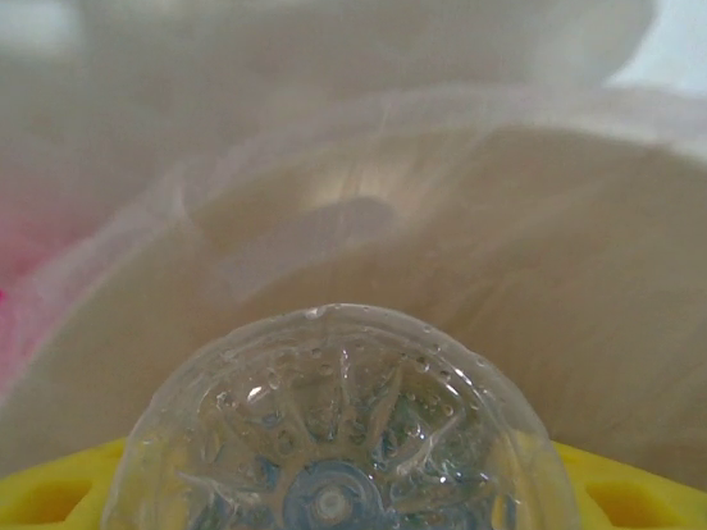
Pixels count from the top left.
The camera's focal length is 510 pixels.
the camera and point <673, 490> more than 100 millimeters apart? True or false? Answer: False.
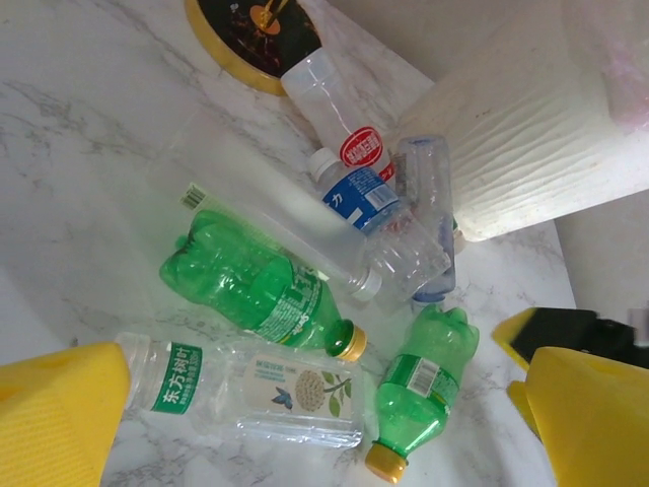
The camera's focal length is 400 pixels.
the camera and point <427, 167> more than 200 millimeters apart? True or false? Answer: True.
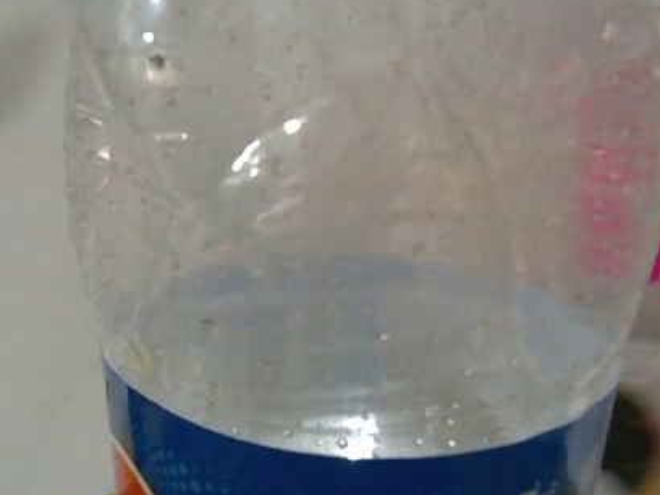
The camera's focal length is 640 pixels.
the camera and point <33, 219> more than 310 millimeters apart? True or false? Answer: True.
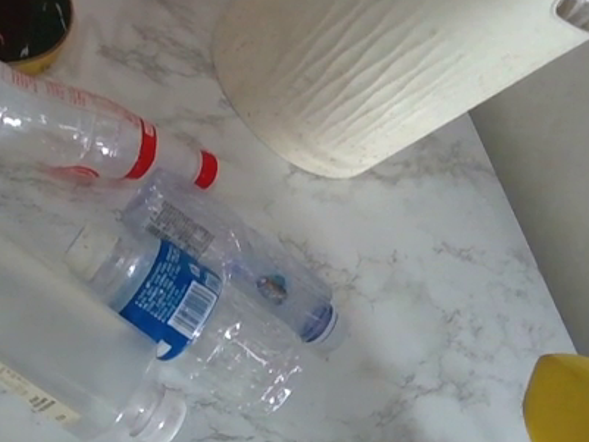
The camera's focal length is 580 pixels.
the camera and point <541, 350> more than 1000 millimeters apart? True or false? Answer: False.
